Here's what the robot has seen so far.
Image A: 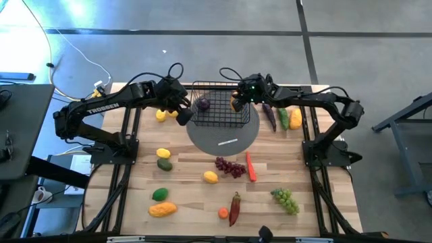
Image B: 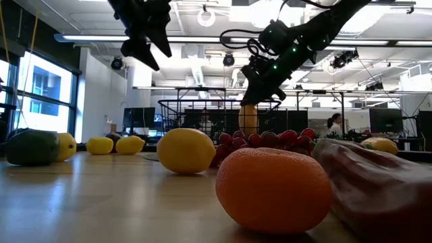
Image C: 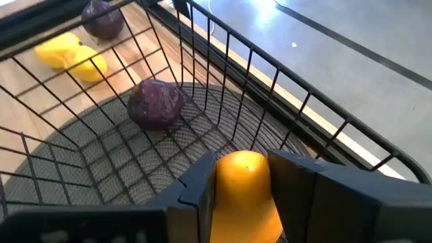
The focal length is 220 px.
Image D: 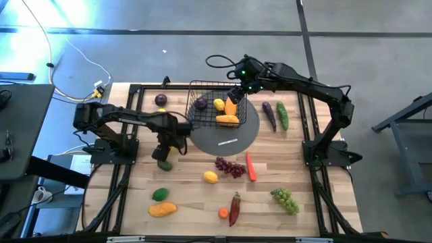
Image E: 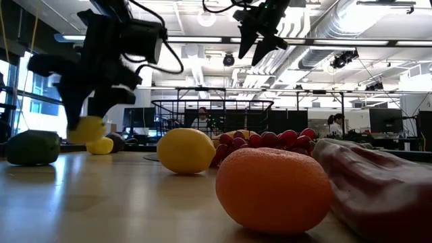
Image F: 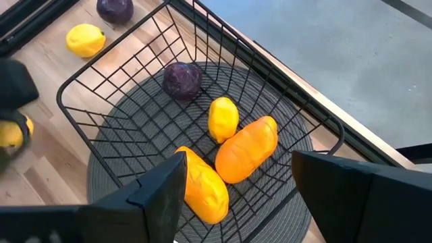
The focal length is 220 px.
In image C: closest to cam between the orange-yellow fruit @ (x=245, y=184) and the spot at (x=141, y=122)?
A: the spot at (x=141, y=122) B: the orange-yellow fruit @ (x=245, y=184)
B
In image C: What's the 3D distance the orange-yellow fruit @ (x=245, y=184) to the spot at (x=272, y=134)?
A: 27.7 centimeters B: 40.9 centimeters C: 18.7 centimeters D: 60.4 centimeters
C
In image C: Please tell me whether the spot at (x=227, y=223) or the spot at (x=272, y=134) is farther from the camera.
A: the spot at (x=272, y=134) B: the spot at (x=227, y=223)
A
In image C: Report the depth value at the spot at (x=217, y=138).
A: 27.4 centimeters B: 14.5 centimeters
A
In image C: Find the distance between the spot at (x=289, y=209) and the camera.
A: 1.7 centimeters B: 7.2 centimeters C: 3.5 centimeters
B
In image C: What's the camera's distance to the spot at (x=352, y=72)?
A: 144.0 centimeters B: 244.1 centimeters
A
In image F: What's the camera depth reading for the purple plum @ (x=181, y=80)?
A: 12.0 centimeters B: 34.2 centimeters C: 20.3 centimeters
B
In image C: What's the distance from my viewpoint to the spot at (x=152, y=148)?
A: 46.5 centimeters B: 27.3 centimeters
B
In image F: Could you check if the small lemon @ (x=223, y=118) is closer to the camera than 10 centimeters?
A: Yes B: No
B
